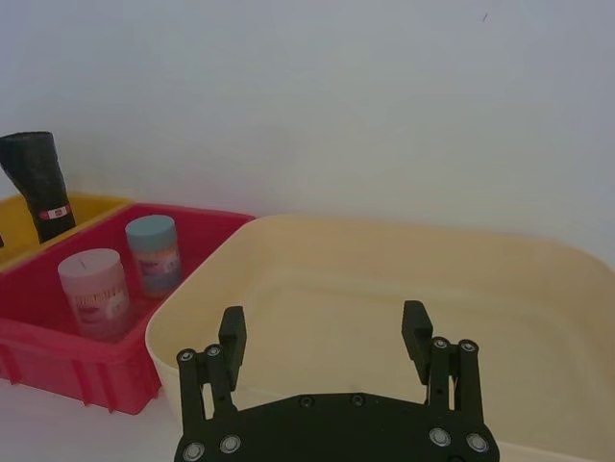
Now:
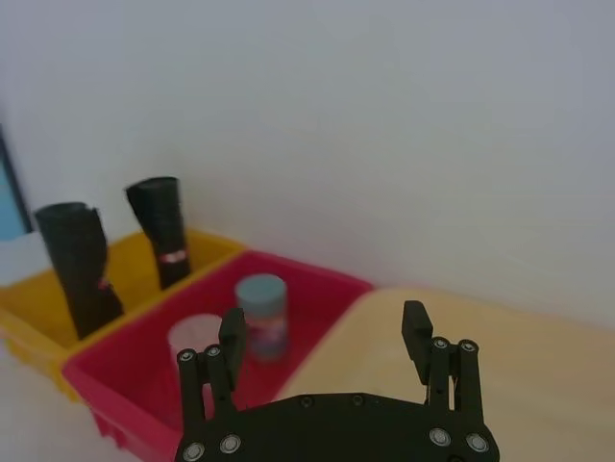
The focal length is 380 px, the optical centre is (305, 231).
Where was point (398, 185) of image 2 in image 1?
[266, 124]
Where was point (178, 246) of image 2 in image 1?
[58, 202]
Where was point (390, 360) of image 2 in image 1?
[275, 278]
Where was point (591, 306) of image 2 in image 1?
[418, 207]
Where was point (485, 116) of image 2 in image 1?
[328, 59]
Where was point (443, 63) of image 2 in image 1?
[291, 13]
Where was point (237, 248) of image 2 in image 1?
[122, 202]
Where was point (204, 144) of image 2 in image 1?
[76, 100]
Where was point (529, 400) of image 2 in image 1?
[383, 289]
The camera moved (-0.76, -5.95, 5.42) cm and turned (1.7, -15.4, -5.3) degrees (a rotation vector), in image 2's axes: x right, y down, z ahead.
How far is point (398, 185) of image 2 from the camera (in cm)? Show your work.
Same point in image 1: (266, 124)
Lens distortion: small
With the camera's turn undone = (266, 124) rotated by (-1.7, 15.4, 5.3) degrees = (378, 137)
Parallax in y = 137 − 185 = -48 px
Pixels from centre = 137 − 231 = -94 px
Depth = (focal length × move down − pixels from centre × move ahead) / parallax = (380 × (-5.95) − (-94) × 5.42) / (-48) = (-2261 − (-509.48)) / (-48) = -1751.52 / (-48) = 36.5 cm
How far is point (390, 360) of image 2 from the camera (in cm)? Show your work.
Same point in image 1: (275, 278)
Lens distortion: small
With the camera's turn undone = (275, 278) rotated by (-1.7, 15.4, 5.3) degrees = (373, 292)
Parallax in y = 292 − 360 = -68 px
Pixels from centre = 292 − 231 = 61 px
Depth = (focal length × move down − pixels from centre × move ahead) / parallax = (380 × (-5.95) − 61 × 5.42) / (-68) = (-2261 − 330.62) / (-68) = -2591.62 / (-68) = 38.1 cm
